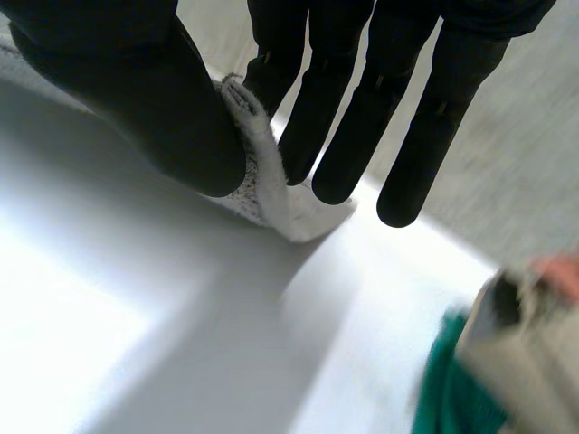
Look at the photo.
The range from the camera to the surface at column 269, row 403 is 191mm.
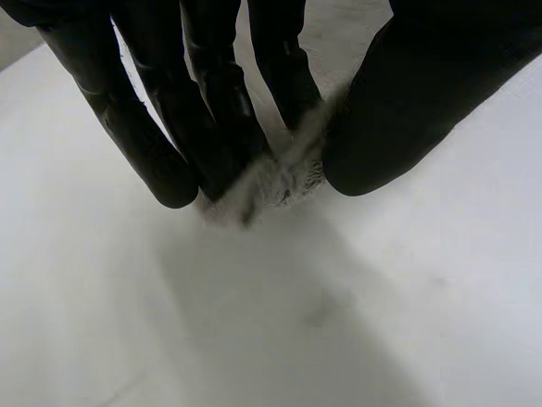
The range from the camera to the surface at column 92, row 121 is 347mm.
